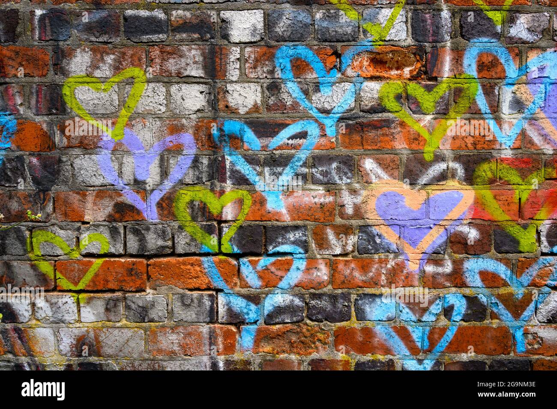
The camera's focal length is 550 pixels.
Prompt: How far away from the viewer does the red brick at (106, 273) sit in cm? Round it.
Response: 134cm

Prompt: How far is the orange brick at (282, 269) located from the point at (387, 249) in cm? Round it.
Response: 26cm

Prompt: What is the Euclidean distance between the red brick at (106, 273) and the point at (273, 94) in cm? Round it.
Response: 60cm

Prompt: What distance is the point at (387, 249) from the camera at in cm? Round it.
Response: 134cm

